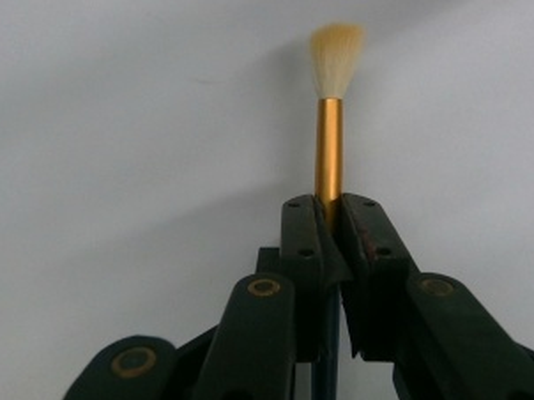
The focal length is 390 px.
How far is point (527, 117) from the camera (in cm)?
12.0
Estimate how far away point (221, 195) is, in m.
0.12
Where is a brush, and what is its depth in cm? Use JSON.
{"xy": [338, 38], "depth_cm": 9.4}
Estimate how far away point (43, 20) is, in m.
0.12
